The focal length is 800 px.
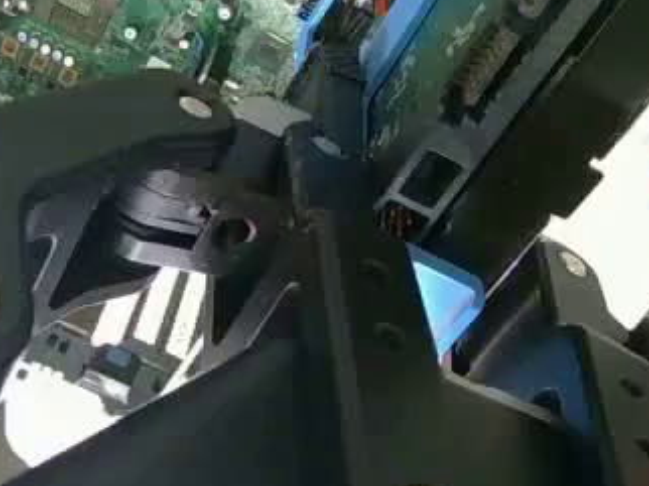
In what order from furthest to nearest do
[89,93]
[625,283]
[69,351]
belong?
[625,283] > [69,351] > [89,93]

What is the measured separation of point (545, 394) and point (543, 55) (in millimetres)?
46

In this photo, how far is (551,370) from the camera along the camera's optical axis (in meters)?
0.10

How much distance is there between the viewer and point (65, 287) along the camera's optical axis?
99mm

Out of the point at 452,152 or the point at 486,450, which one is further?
the point at 452,152

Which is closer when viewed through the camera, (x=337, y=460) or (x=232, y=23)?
(x=337, y=460)

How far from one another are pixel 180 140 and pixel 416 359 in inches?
1.63

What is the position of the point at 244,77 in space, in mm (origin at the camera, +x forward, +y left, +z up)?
(478, 48, 100)

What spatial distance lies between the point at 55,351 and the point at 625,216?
0.37 m

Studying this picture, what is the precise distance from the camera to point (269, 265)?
0.346 ft

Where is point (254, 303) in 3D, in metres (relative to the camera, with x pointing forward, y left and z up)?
(0.105, 0.009, -0.008)

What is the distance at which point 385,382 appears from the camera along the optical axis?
7.6 cm

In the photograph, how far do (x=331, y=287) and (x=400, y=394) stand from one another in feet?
0.05

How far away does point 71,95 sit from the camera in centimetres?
9.7

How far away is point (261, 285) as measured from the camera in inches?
4.14

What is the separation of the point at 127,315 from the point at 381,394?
1.423 feet

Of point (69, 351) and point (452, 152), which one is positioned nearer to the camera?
point (452, 152)

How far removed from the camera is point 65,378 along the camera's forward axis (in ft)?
1.42

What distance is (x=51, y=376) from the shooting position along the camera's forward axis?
1.419 feet

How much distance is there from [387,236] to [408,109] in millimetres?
37

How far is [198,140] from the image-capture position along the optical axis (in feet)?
0.34

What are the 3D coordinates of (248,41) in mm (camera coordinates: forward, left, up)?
(463, 44, 118)

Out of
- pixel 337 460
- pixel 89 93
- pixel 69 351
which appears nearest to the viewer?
pixel 337 460
